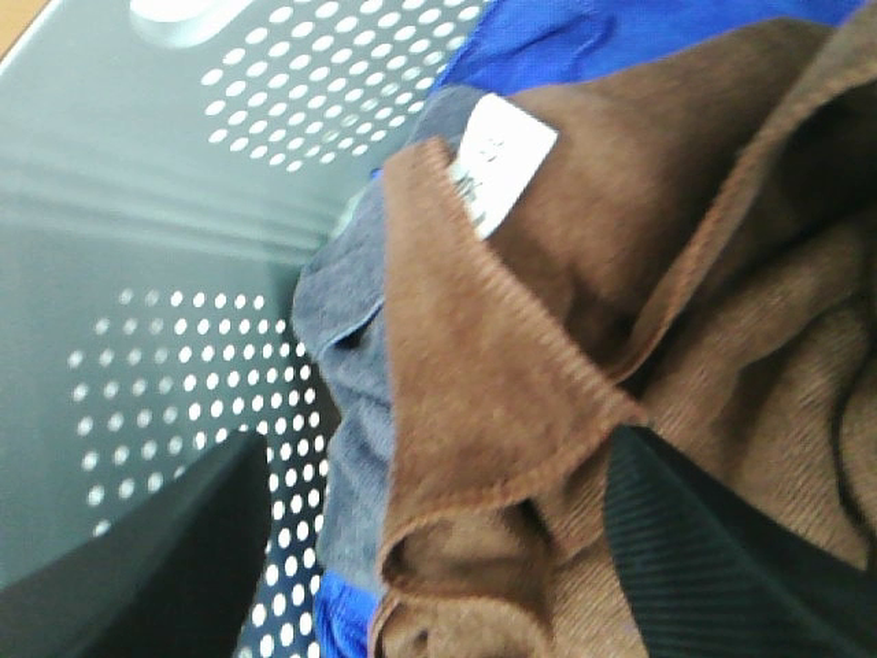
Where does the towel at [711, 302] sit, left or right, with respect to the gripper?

right

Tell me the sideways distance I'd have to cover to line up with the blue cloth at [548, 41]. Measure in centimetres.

right by 4.3 centimetres

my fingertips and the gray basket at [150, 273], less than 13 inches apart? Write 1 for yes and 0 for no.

1

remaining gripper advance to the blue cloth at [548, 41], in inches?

6.2 inches

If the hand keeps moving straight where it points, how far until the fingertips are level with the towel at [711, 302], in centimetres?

4.3 centimetres

